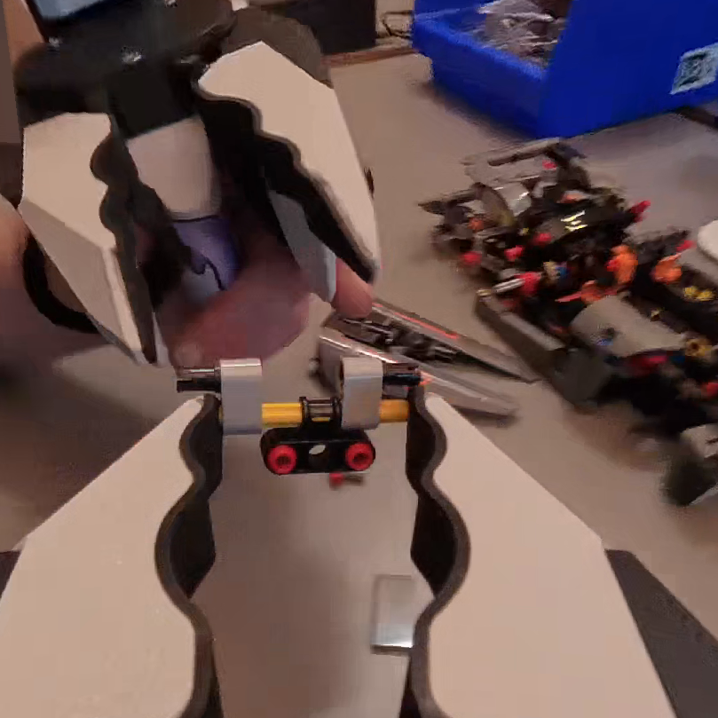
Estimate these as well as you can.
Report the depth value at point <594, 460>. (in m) roughly 0.323 metres
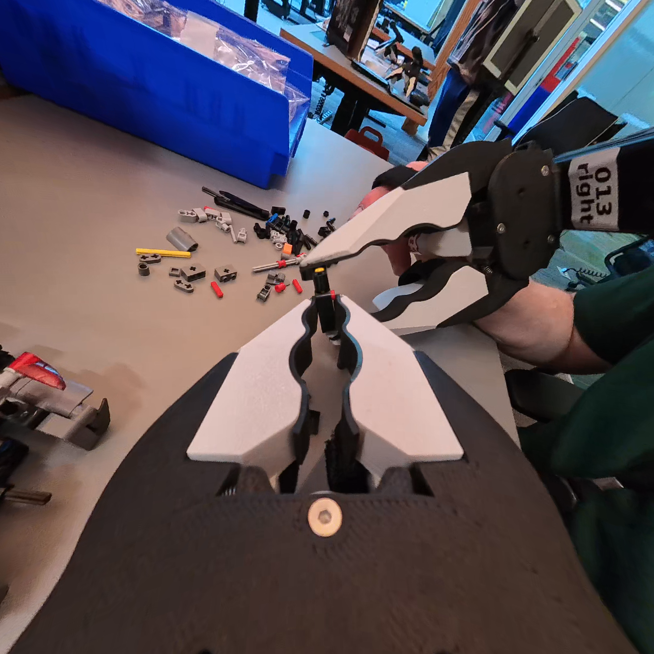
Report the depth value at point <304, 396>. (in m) roughly 0.078 metres
